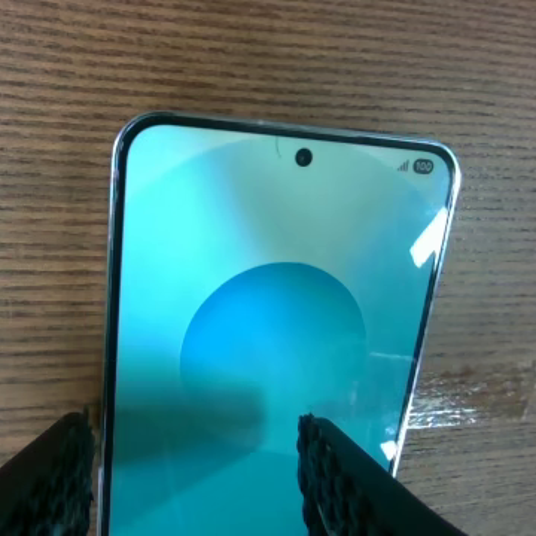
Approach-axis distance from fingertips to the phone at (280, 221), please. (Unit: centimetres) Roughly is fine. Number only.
2

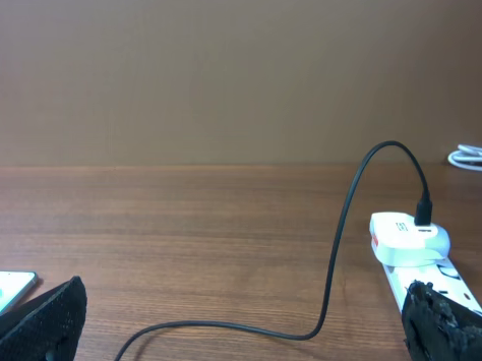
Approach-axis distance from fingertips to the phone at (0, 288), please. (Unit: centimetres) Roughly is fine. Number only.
20

